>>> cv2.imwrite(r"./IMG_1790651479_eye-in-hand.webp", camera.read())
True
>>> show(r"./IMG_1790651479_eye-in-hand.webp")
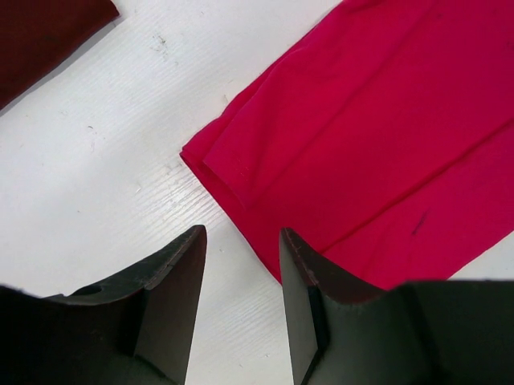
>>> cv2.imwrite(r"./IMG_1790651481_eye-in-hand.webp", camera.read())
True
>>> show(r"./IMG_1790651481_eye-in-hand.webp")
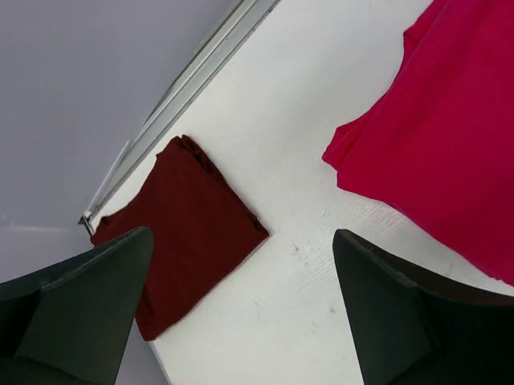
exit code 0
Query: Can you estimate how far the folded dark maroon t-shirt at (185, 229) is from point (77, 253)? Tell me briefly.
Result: About 291 mm, straight-line.
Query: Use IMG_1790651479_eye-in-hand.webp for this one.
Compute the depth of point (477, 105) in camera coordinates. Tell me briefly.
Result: About 260 mm.
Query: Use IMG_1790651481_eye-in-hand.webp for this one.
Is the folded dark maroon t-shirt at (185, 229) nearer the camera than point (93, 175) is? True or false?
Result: True
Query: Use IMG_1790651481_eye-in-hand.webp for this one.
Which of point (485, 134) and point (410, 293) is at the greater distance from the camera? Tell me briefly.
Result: Point (485, 134) is further.
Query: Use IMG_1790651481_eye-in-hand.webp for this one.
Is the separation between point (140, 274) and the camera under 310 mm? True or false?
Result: True
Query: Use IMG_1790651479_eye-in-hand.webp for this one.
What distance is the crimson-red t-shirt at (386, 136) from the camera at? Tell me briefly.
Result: About 262 mm from the camera.
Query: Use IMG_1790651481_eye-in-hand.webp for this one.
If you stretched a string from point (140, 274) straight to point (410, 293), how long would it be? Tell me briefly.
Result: Best guess: 106 mm.
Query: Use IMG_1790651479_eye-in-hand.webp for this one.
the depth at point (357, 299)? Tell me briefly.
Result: Roughly 65 mm from the viewpoint.
